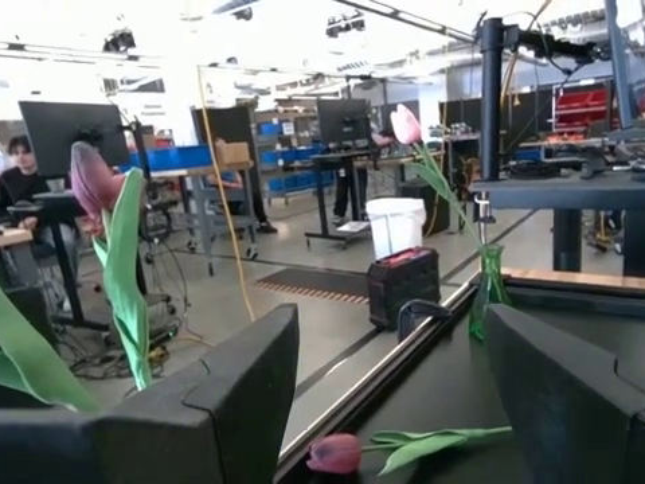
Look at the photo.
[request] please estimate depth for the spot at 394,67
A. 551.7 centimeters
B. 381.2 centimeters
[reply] A
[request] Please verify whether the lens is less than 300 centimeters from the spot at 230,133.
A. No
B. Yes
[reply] A
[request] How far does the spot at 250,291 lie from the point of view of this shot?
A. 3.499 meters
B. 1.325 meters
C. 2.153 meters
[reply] A
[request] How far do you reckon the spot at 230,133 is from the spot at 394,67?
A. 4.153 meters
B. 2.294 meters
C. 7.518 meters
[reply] B
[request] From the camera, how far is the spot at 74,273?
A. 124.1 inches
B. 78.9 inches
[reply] A
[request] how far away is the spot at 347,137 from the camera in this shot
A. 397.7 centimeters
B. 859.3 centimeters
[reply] A
